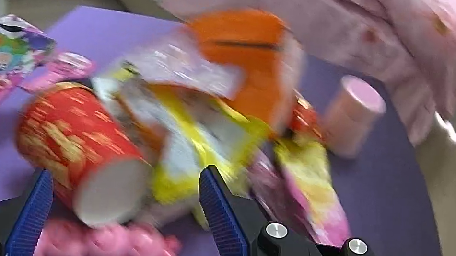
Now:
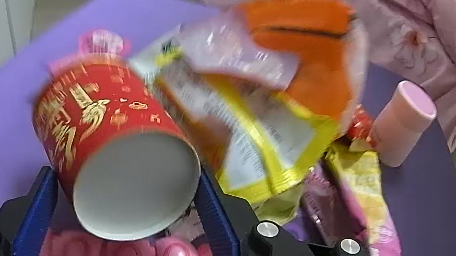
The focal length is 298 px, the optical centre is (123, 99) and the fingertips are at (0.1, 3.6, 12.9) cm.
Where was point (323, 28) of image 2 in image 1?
[259, 41]
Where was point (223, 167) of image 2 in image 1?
[167, 164]
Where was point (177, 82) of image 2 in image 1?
[131, 94]
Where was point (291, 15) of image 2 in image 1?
[232, 29]
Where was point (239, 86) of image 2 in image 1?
[185, 95]
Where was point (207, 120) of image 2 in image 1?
[155, 125]
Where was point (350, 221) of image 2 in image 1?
[294, 205]
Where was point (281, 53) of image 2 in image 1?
[222, 64]
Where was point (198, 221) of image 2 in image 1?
[161, 213]
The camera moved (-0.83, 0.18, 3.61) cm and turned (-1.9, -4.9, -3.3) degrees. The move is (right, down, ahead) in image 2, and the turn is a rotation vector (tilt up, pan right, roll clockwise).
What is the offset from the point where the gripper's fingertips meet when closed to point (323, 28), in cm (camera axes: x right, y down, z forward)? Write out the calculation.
Same point in image 1: (259, 41)
Lens distortion: too large to triangulate
Depth: about 16.1 cm
Right of the camera: about 13.3 cm
Down from the camera: about -4.7 cm
Offset = (right, down, depth) - fingertips = (13.3, -4.7, 16.1) - (0.1, 3.6, 12.9) = (13.2, -8.3, 3.2) cm
If I closed now, would that point be between the fingertips? no
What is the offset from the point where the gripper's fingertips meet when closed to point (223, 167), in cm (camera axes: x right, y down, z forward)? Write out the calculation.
Same point in image 1: (167, 164)
Lens distortion: too large to triangulate
Depth: about 12.8 cm
Right of the camera: about 4.6 cm
Down from the camera: about 3.1 cm
Offset = (right, down, depth) - fingertips = (4.6, 3.1, 12.8) - (0.1, 3.6, 12.9) = (4.5, -0.5, -0.1) cm
If I closed now, would that point be between the fingertips? maybe
